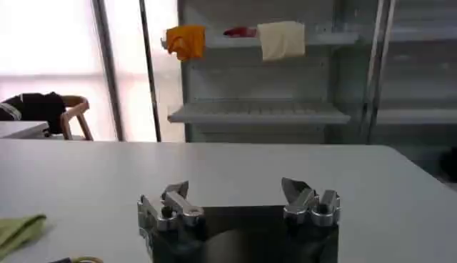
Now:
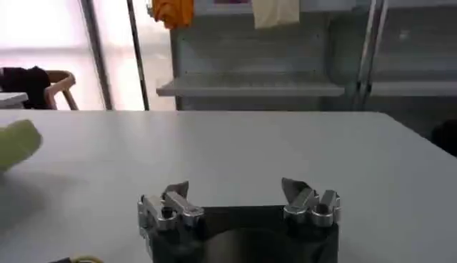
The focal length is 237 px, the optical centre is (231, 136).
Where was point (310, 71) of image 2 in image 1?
[316, 98]
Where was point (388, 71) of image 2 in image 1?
[393, 99]
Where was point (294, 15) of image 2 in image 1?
[300, 48]
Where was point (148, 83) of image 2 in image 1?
[159, 109]
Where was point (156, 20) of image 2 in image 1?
[170, 52]
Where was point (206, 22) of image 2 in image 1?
[216, 52]
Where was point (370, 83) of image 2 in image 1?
[375, 113]
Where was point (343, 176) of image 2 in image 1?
[354, 216]
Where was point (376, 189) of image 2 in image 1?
[387, 229]
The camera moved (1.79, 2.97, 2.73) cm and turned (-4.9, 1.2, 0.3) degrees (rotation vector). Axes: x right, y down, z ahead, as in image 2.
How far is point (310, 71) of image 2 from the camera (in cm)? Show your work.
Match in image 1: (316, 98)
Lens distortion: small
Without the rotation = (316, 98) rotated by (4.9, -1.2, -0.3) degrees = (312, 77)
Parallax in y = 77 − 71 = 6 px, too small to triangulate
Depth by eye ≈ 142.3 cm
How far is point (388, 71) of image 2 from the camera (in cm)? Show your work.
Match in image 1: (393, 99)
Lens distortion: small
Without the rotation = (393, 99) rotated by (4.9, -1.2, -0.3) degrees = (388, 78)
Parallax in y = 78 − 71 = 7 px, too small to triangulate
Depth by eye ≈ 136.0 cm
